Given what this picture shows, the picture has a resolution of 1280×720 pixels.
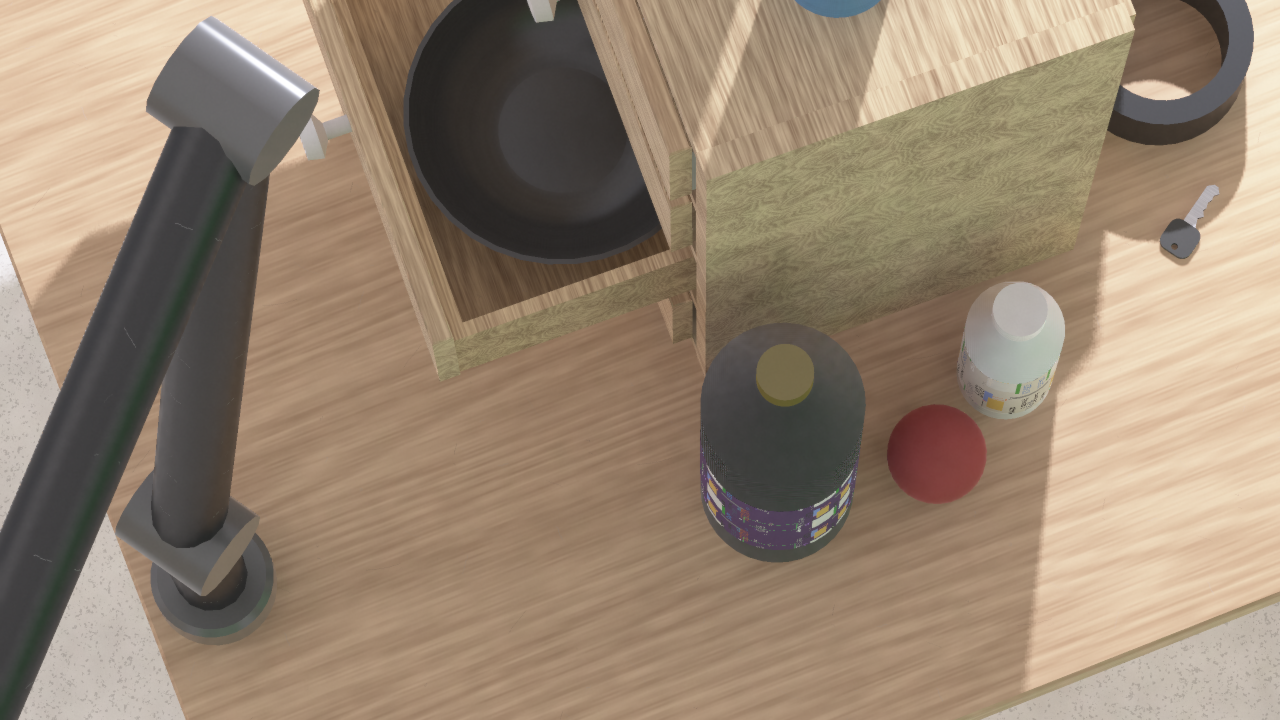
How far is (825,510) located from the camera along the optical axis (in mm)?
3090

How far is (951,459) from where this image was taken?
10.367ft

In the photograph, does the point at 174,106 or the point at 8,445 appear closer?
the point at 174,106

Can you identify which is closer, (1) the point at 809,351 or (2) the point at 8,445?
(1) the point at 809,351

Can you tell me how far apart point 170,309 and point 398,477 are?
0.72 meters

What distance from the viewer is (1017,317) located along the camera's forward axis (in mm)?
3067

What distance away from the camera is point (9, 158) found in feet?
10.69

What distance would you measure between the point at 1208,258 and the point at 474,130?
442 millimetres

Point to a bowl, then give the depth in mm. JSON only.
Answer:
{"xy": [524, 135], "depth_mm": 3119}

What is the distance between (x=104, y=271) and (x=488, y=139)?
268 millimetres

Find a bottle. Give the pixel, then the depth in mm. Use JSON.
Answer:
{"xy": [1010, 349], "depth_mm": 3090}

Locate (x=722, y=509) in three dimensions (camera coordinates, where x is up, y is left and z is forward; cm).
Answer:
(-8.3, -4.6, 311.8)

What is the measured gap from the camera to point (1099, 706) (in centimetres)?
386.7

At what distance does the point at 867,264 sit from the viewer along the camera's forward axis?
308.5 cm

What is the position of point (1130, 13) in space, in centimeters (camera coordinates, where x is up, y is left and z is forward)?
(17.2, -24.3, 278.7)

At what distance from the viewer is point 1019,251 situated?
3194 mm

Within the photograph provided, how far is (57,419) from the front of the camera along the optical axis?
250.8cm

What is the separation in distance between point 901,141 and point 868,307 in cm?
36.7

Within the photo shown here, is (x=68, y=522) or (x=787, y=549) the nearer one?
(x=68, y=522)
